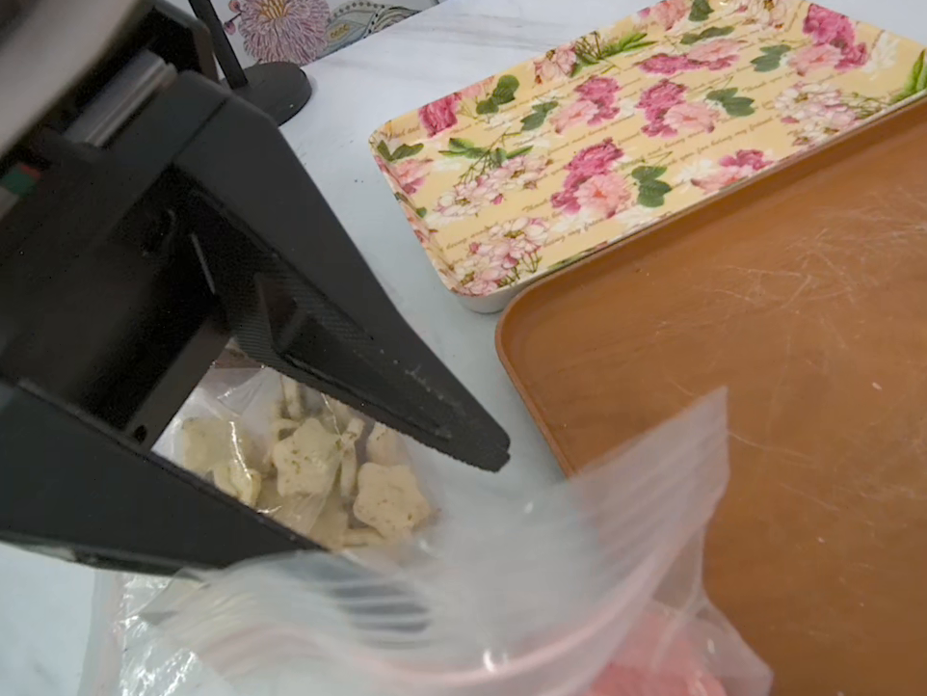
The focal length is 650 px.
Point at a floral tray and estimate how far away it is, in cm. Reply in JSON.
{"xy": [599, 137], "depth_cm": 40.4}
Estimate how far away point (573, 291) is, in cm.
31.8
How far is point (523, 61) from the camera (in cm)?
50.8
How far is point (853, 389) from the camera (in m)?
0.25
